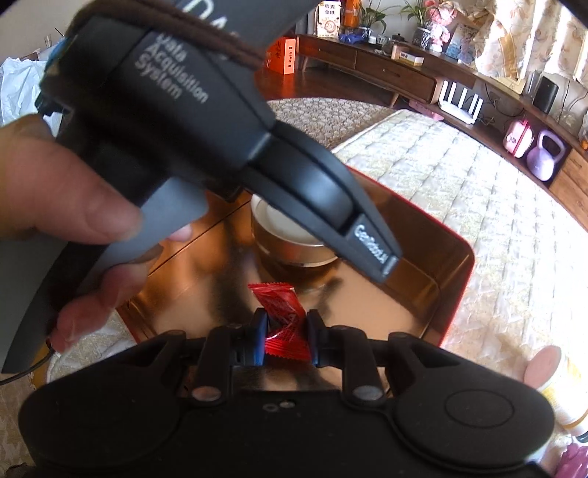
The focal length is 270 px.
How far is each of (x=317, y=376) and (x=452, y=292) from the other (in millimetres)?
103

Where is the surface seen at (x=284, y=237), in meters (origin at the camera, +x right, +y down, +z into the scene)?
(-0.002, -0.009, 0.172)

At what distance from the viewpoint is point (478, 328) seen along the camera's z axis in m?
0.182

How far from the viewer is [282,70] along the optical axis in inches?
70.24

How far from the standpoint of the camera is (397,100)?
5.043ft

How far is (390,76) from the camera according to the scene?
1.343m

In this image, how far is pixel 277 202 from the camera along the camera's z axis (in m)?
0.069

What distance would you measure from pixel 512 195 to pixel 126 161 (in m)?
0.444

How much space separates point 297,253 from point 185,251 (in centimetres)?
9.6

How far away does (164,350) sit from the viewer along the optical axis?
0.074 meters

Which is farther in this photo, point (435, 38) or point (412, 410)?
point (435, 38)

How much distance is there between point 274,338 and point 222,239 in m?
0.113

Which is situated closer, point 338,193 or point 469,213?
point 338,193

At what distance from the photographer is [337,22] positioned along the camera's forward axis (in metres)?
1.493

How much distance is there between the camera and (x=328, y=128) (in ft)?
1.187

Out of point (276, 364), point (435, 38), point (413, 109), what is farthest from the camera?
point (413, 109)

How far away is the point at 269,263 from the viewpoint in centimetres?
21.1

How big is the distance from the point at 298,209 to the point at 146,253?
0.067m

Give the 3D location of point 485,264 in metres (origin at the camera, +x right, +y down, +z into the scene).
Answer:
(0.196, 0.014, 0.222)

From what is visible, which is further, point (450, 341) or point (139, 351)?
point (450, 341)

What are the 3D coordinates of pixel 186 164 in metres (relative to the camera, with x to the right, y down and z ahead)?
(-0.026, -0.022, 0.065)

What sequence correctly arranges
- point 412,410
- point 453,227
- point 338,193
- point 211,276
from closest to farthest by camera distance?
point 412,410 → point 338,193 → point 211,276 → point 453,227

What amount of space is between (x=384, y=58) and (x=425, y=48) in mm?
284
